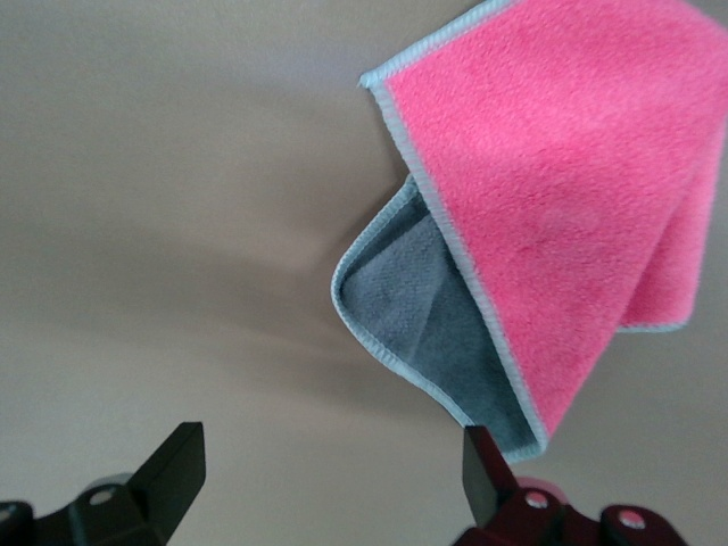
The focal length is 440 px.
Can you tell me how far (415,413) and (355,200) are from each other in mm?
118

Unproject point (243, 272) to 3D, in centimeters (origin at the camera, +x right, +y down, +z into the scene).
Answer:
(-5.7, -0.1, 20.3)

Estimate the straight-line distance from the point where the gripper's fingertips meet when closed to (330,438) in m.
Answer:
0.083

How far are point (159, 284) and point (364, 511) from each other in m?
0.176

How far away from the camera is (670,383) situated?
22.6 cm

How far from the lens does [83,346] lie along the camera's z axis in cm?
21.8

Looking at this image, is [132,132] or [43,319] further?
[43,319]

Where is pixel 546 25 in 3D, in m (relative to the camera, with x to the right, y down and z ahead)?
(0.066, -0.091, 0.159)

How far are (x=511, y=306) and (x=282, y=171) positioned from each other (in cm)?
11.6

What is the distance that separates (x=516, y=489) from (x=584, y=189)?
12.1 cm

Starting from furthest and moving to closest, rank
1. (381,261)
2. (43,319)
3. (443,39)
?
(43,319) > (381,261) > (443,39)

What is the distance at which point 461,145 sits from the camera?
0.176 m

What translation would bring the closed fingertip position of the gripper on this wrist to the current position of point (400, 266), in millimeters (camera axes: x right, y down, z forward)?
(25, -63, 26)

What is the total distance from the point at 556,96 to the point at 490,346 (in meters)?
0.112

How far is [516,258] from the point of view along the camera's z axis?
19.0 cm

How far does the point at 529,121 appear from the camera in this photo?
17.1 cm

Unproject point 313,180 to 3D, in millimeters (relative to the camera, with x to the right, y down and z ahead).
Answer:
(-23, -40, 186)

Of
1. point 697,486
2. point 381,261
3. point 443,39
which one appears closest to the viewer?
point 443,39

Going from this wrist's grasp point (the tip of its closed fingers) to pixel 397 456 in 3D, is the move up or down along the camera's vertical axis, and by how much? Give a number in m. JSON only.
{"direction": "down", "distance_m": 0.042}

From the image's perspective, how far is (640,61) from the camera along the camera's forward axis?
0.529ft

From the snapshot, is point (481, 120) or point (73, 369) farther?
point (73, 369)

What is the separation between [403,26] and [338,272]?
3.91 inches

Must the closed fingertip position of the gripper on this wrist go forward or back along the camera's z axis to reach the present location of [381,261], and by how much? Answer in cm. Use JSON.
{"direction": "forward", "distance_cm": 2.7}

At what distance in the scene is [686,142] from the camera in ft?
0.549

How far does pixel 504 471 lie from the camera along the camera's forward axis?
4.64 inches

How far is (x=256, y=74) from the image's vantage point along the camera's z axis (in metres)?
0.170

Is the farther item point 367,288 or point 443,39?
point 367,288
